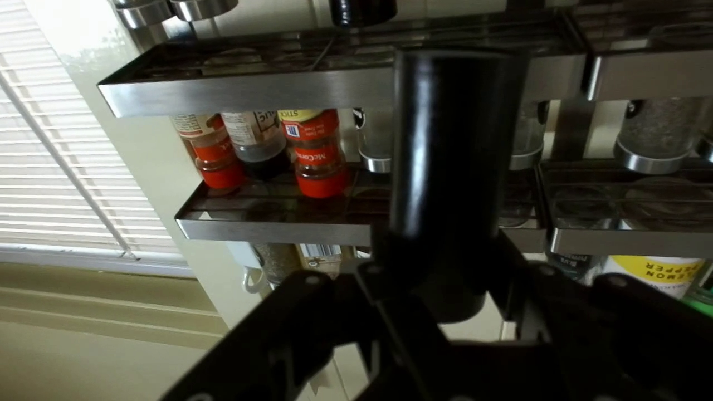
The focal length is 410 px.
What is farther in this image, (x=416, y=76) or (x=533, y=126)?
(x=533, y=126)

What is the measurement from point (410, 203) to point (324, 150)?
0.192 m

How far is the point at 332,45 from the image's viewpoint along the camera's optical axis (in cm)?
29.7

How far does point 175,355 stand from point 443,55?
793mm

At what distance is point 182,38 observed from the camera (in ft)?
1.104

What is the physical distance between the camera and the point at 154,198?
0.450 m

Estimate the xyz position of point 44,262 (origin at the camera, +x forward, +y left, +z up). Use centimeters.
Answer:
(78.9, 60.9, -11.6)

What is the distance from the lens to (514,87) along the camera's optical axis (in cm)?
11.8

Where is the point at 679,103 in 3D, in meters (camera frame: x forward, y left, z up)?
(0.248, -0.193, 0.060)

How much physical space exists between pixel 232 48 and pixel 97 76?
0.427 ft

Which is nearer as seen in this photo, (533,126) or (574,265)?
(533,126)

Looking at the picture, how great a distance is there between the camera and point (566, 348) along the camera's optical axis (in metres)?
0.085

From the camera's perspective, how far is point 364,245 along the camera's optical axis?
336 millimetres

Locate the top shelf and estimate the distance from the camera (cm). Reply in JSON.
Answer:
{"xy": [253, 94], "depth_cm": 26.0}

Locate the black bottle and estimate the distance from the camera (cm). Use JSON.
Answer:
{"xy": [457, 150], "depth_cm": 12.3}

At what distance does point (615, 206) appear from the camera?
1.021 feet

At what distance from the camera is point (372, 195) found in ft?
1.177

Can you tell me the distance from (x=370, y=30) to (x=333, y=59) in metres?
0.051

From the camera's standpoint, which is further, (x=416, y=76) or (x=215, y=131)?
(x=215, y=131)
